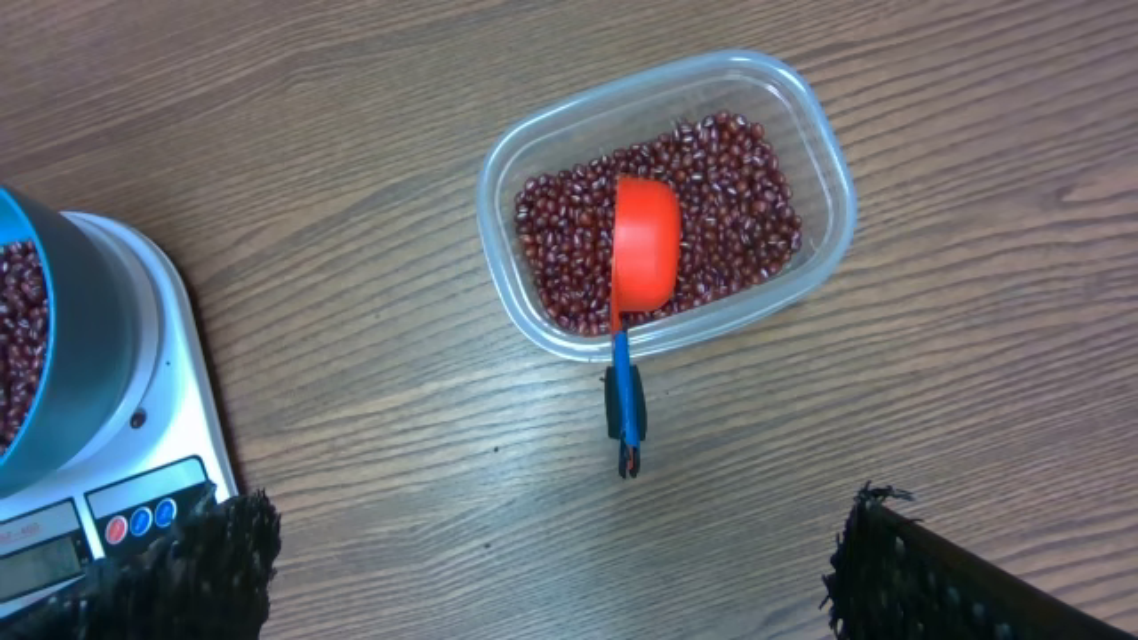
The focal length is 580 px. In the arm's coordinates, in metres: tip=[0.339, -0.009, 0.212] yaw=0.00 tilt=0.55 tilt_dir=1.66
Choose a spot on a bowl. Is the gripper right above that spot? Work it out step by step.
Bowl: at (744, 82)
Spot straight below the gripper: (587, 429)
Gap right in the image ~ 0.074 m
Gap up in the image ~ 0.162 m
Image right, in the arm's axes = (cos(yaw), sin(yaw)) = (cos(0.00), sin(0.00)) = (1.000, 0.000)
Image up, in the arm's axes = (-sin(yaw), cos(yaw)) = (0.000, 1.000)
Move = gap right * image right + gap up * image up = 0.074 * (1.000, 0.000) + 0.162 * (0.000, 1.000) = (0.074, 0.162) m
Target = tip + move = (0.339, -0.009) + (0.074, 0.162) = (0.413, 0.153) m
Length of the move = sqrt(0.074**2 + 0.162**2) = 0.178 m
Lined up (within 0.02 m)? 0.178 >= 0.02, so no
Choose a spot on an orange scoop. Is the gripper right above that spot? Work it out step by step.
Orange scoop: at (646, 228)
Spot straight below the gripper: (587, 429)
Gap right in the image ~ 0.027 m
Gap up in the image ~ 0.091 m
Image right, in the arm's axes = (cos(yaw), sin(yaw)) = (cos(0.00), sin(0.00)) = (1.000, 0.000)
Image up, in the arm's axes = (-sin(yaw), cos(yaw)) = (0.000, 1.000)
Move = gap right * image right + gap up * image up = 0.027 * (1.000, 0.000) + 0.091 * (0.000, 1.000) = (0.027, 0.091) m
Target = tip + move = (0.339, -0.009) + (0.027, 0.091) = (0.366, 0.082) m
Length of the move = sqrt(0.027**2 + 0.091**2) = 0.095 m
Lined up (within 0.02 m)? 0.095 >= 0.02, so no
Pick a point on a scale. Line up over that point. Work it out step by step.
Scale: at (89, 516)
Spot straight below the gripper: (587, 429)
Gap right in the image ~ -0.265 m
Gap up in the image ~ -0.049 m
Image right, in the arm's axes = (cos(yaw), sin(yaw)) = (cos(0.00), sin(0.00)) = (1.000, 0.000)
Image up, in the arm's axes = (-sin(yaw), cos(yaw)) = (0.000, 1.000)
Move = gap right * image right + gap up * image up = -0.265 * (1.000, 0.000) + (-0.049) * (0.000, 1.000) = (-0.265, -0.049) m
Target = tip + move = (0.339, -0.009) + (-0.265, -0.049) = (0.074, -0.058) m
Length of the move = sqrt((-0.265)**2 + (-0.049)**2) = 0.269 m
Lined up already (within 0.02 m)? 0.269 >= 0.02, so no
